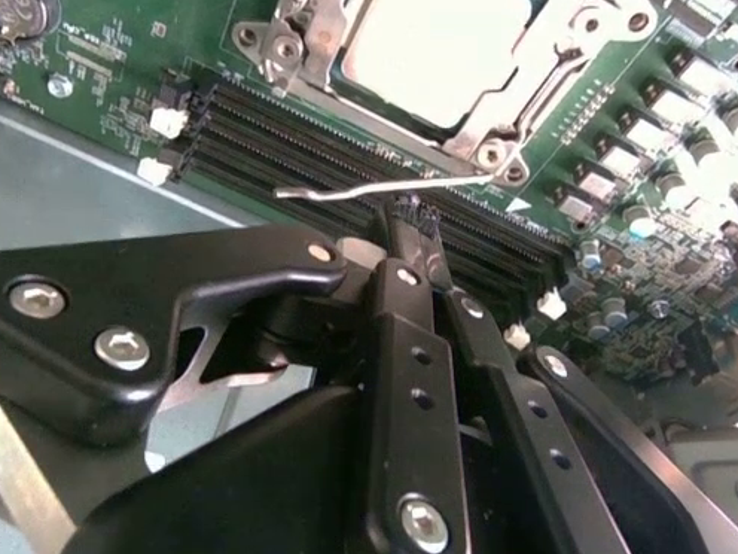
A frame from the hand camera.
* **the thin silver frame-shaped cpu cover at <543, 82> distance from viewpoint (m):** 0.17
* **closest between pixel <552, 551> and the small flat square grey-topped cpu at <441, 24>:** pixel <552, 551>
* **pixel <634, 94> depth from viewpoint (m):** 0.17
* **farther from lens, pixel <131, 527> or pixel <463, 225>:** pixel <463, 225>
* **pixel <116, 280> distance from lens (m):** 0.08
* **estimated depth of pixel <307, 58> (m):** 0.17
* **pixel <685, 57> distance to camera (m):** 0.16
